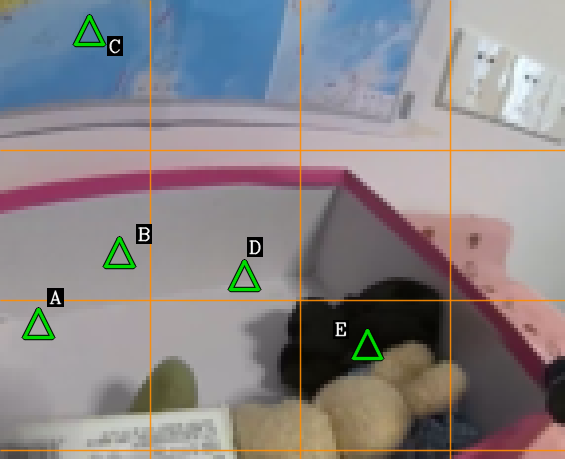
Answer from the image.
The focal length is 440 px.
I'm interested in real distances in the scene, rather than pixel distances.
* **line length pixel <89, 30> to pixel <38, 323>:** 0.211 m
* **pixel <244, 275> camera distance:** 0.367 m
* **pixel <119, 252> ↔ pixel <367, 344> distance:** 0.183 m
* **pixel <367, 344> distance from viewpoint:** 0.248 m
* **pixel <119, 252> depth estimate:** 0.304 m
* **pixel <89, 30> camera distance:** 0.272 m
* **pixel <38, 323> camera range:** 0.288 m
